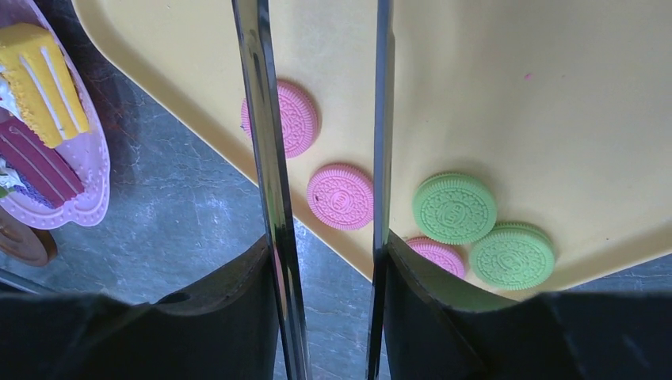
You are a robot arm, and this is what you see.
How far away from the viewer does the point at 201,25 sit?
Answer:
0.180 meters
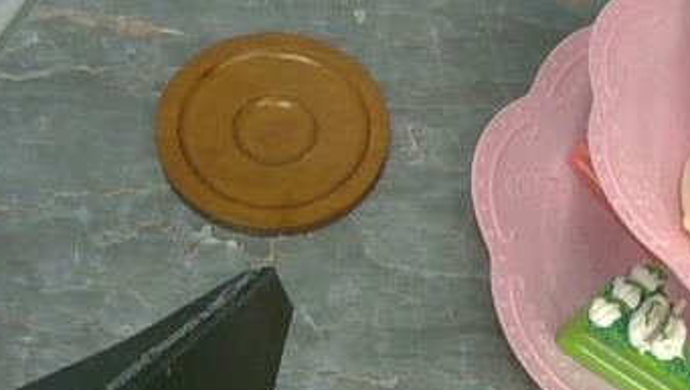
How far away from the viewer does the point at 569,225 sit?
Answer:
0.425 meters
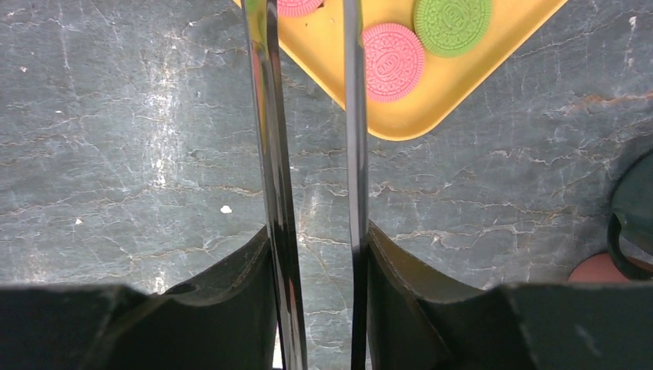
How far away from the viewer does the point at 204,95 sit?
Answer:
0.199 meters
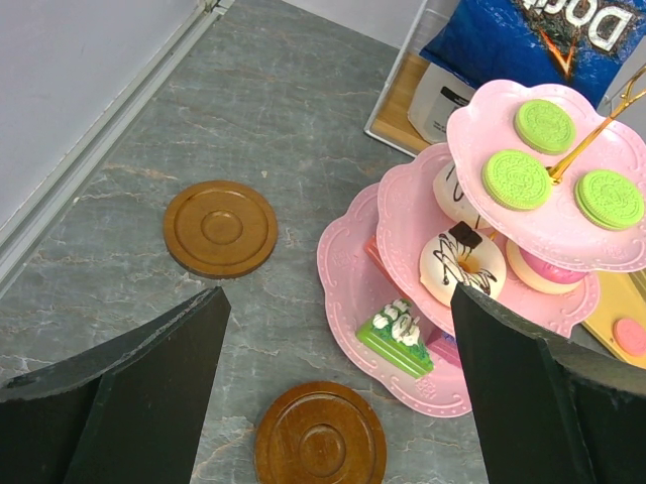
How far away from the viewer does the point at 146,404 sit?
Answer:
0.087 meters
